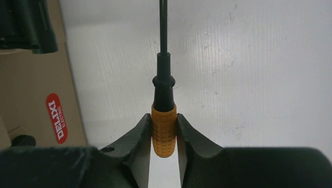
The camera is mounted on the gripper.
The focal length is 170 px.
Checking the red label near (56,117) against the black shaft near (163,23), the farther from the camera turns out to be the red label.
The distance of the red label near (56,117) from the black shaft near (163,23) is about twenty-two centimetres.
Edge to edge, the red label near (56,117) spans two centimetres.
